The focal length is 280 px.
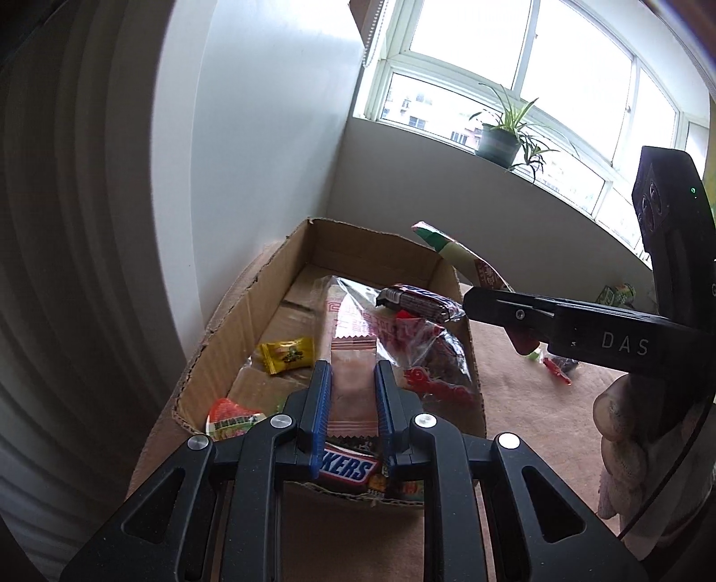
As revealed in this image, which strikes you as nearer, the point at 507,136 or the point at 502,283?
the point at 502,283

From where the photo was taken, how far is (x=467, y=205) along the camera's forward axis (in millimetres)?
703

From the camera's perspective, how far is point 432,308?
0.681 ft

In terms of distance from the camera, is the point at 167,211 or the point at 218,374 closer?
the point at 167,211

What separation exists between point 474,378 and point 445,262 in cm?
15.6

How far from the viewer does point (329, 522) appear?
12.7cm

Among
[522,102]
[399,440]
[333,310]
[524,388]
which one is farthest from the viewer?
[522,102]

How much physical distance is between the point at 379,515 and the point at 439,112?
157.8 centimetres

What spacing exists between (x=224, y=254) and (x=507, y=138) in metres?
0.82

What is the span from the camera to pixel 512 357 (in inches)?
11.22

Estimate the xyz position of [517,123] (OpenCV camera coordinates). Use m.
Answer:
(0.517, -0.548, 0.624)

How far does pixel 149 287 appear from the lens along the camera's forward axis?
0.429 feet

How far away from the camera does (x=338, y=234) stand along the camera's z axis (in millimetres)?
307

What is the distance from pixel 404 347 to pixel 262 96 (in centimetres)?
23.2

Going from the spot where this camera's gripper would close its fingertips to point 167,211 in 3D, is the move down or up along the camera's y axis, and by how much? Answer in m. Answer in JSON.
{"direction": "up", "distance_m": 0.080}

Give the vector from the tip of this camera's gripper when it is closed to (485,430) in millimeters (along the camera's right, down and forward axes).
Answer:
(80, 45, 7)

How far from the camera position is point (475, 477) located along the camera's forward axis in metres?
0.06

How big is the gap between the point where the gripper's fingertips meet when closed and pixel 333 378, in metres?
0.02

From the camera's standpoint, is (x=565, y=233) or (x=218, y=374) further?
(x=565, y=233)

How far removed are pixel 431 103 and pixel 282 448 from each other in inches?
61.76

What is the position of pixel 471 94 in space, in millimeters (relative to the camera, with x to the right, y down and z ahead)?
(617, -1055, 1040)

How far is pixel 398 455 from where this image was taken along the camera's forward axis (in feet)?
0.23

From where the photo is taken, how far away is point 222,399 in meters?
0.16

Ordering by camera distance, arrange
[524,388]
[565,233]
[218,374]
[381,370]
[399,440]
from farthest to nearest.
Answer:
1. [565,233]
2. [524,388]
3. [218,374]
4. [381,370]
5. [399,440]

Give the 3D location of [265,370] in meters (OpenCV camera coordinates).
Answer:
(-0.069, 0.057, 0.204)

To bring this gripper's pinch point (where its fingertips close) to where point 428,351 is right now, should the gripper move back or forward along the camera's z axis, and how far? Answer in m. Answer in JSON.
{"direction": "forward", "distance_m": 0.043}

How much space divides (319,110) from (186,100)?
32.9cm
